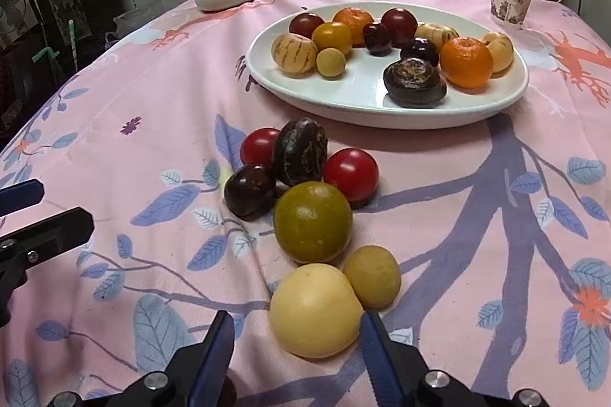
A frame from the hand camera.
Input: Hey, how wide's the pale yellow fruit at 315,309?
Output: about 35mm
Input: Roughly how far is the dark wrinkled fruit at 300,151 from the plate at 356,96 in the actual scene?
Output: about 102mm
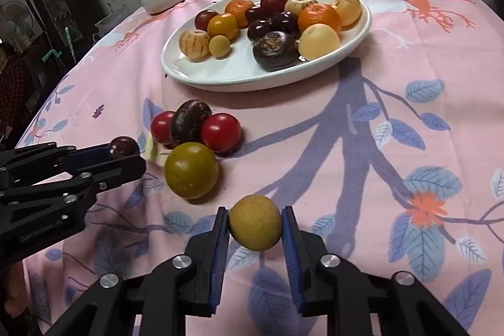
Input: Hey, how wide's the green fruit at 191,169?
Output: about 38mm
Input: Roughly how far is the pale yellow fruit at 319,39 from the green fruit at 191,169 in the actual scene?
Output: about 154mm
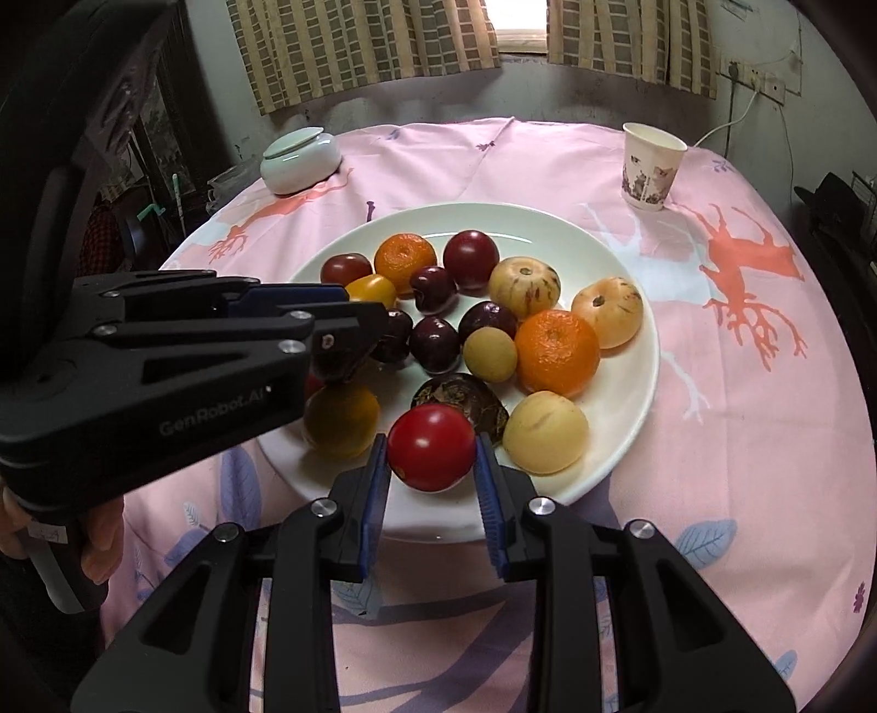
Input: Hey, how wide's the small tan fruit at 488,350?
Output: about 26mm
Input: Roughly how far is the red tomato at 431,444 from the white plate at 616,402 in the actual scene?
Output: about 109mm
